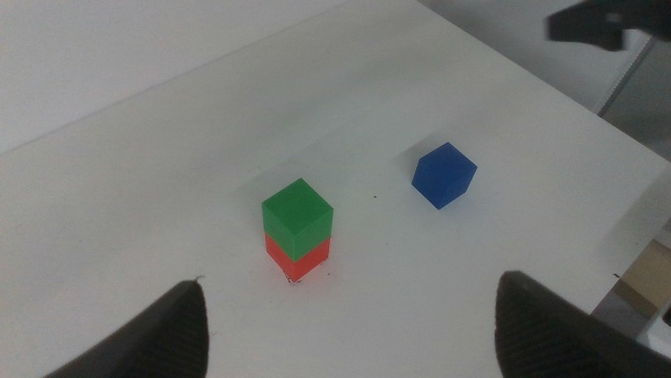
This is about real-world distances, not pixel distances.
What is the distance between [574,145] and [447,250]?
0.251m

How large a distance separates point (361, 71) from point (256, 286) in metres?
0.369

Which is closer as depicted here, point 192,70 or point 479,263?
point 479,263

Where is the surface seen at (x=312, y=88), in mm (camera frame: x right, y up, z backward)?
(-41, 150, -692)

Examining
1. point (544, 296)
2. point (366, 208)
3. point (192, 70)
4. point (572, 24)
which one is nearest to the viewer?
point (544, 296)

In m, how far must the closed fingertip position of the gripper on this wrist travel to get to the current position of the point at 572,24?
0.380

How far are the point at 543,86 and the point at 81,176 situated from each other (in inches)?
25.51

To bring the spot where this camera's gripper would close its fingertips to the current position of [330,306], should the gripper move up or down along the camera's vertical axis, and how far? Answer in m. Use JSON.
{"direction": "down", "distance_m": 0.092}

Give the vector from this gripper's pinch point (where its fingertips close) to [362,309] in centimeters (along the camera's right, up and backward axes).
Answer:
(1.9, -9.6, -38.2)

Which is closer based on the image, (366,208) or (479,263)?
(479,263)

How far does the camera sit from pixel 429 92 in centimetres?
69.3

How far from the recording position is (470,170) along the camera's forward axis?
21.70 inches

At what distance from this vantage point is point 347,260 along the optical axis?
533 mm

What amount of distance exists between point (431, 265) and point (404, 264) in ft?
0.101

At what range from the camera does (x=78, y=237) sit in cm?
54.2

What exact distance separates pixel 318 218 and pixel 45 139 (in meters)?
0.421

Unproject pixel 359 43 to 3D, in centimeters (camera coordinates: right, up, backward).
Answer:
(2.9, 23.5, -75.4)

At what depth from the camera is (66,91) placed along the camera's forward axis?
2.006 ft

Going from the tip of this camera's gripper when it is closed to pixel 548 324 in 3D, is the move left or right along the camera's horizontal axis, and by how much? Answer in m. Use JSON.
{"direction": "right", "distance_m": 0.037}

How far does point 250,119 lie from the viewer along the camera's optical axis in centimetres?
65.5

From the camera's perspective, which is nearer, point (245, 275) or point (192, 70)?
point (245, 275)

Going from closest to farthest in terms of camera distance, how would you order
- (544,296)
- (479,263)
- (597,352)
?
(597,352) < (544,296) < (479,263)

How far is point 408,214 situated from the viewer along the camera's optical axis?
1.874 feet

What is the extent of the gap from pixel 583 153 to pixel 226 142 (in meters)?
0.474

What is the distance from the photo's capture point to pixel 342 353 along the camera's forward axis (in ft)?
1.552

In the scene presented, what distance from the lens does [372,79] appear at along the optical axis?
0.707 meters

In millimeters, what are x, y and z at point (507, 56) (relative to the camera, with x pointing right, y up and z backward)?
(328, 266, -936)
